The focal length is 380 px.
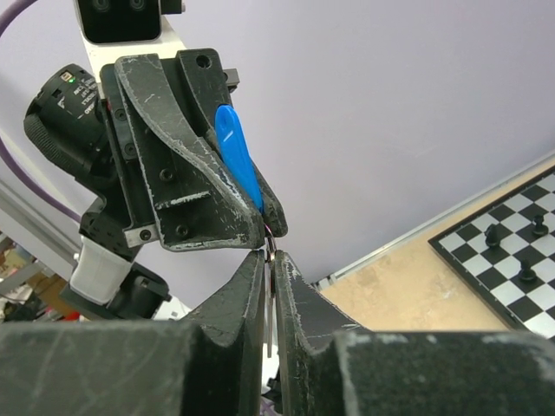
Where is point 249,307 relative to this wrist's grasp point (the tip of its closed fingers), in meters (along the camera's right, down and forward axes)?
(-0.003, -0.005, -0.059)

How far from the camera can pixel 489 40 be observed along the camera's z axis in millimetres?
682

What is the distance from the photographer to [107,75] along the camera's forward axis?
0.633 feet

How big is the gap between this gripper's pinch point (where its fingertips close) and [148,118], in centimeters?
9.4

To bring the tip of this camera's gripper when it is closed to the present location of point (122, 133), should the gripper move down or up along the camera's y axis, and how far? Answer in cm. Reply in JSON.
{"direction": "up", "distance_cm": 6.7}

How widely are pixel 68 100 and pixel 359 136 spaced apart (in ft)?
1.865

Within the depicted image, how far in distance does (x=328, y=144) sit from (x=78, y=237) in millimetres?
499

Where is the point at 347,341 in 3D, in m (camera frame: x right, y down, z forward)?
(0.006, 0.012, 0.033)

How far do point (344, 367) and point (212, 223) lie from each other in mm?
146

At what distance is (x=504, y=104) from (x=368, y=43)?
325 mm

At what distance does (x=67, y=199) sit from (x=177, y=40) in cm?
57.5

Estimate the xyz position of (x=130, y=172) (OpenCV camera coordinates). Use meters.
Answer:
(-0.081, -0.019, 0.206)

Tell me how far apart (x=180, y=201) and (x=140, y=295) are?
37.8 centimetres

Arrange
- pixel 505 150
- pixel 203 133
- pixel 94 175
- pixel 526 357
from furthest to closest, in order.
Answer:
1. pixel 505 150
2. pixel 94 175
3. pixel 203 133
4. pixel 526 357

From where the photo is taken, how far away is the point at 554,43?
27.93 inches

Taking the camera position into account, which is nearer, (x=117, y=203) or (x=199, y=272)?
(x=117, y=203)

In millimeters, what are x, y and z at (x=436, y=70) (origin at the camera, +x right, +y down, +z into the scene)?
(292, -252, 693)

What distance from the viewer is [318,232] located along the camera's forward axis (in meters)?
0.829

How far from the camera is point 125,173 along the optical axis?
0.672 ft

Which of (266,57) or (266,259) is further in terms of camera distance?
(266,57)

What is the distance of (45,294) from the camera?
3.631 ft

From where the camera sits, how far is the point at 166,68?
19.9cm

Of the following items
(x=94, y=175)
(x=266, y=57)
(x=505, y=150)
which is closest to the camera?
(x=94, y=175)

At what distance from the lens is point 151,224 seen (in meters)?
0.207

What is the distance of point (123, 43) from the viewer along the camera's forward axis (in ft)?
0.692

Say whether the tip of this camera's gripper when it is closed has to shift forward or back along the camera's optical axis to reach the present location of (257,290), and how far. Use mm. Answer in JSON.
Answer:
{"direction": "back", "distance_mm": 47}

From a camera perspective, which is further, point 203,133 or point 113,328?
point 203,133
